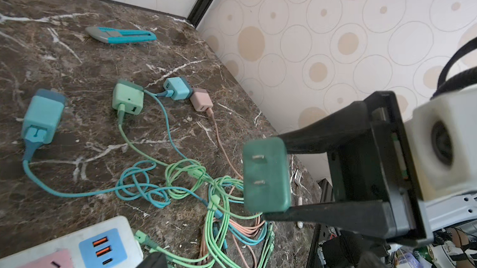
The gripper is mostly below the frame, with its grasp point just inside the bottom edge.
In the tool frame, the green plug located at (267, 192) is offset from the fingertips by 0.005 meters right, 0.009 meters up and 0.034 meters forward.
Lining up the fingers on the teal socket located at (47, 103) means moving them 0.240 meters left and 0.016 meters up.
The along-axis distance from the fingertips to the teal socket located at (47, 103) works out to 0.176 meters.
